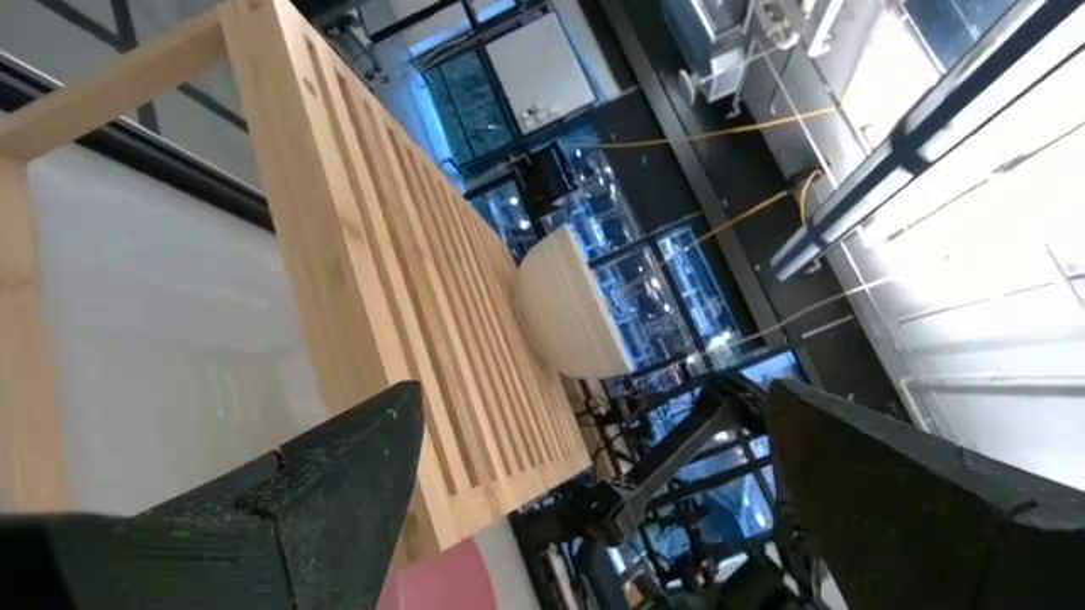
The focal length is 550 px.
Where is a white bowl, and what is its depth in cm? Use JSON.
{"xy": [567, 322], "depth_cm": 49.4}
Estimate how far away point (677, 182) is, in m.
4.550
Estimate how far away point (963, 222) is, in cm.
308.9
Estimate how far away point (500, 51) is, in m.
4.788
